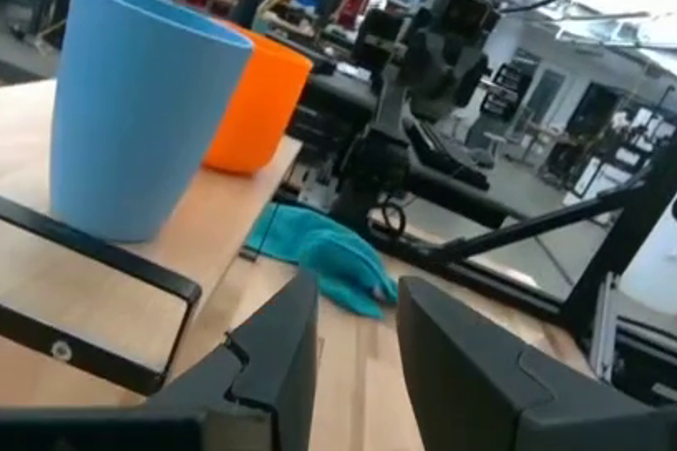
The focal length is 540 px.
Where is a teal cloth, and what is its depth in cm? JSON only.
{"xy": [307, 239], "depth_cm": 65.0}
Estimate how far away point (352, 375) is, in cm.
48.0
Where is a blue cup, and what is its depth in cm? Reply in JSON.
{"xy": [151, 63], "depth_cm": 20.6}
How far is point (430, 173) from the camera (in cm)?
112.8
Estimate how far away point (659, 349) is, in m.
0.805
